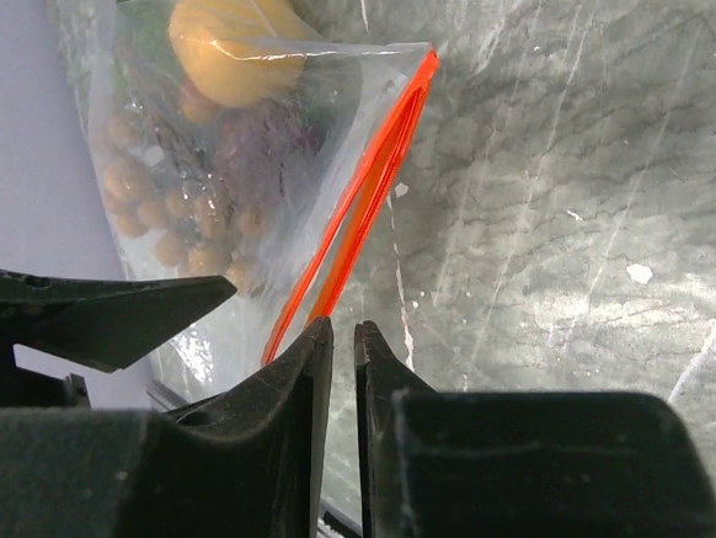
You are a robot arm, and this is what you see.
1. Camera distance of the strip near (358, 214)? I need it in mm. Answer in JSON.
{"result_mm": 157}
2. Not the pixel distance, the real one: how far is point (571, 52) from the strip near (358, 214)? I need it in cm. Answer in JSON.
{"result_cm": 9.2}
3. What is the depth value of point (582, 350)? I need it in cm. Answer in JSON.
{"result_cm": 19.2}
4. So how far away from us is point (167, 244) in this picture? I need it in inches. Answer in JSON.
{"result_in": 12.5}
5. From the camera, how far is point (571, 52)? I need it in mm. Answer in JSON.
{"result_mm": 163}
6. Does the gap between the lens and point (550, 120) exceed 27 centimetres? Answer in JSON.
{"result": false}
